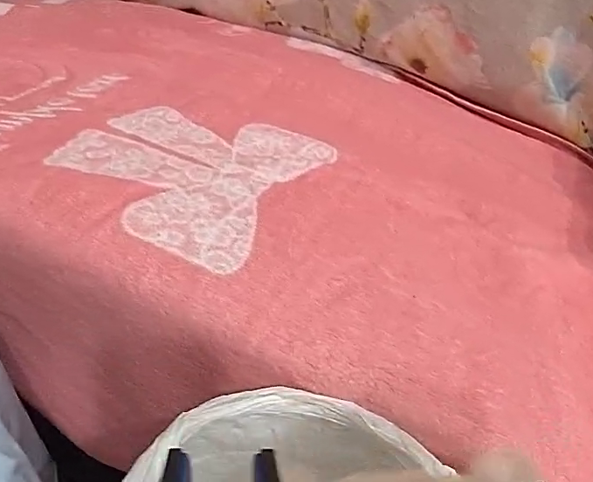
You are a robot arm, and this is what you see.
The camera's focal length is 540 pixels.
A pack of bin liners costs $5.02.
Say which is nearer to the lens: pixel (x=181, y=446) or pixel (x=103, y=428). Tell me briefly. Pixel (x=181, y=446) is closer.
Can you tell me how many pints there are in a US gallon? 8 pints
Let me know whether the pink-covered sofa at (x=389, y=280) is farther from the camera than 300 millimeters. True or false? True.
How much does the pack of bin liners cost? $5.02
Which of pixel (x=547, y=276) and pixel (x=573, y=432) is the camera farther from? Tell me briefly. Looks like pixel (x=547, y=276).
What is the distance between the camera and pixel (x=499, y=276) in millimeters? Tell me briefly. 494 millimeters or so.
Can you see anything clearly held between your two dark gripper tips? No, I can't see anything clearly held between them.
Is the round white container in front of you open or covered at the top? Open at the top
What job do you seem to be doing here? It may be tidying up around a sofa, but the photo doesn't make the task certain.
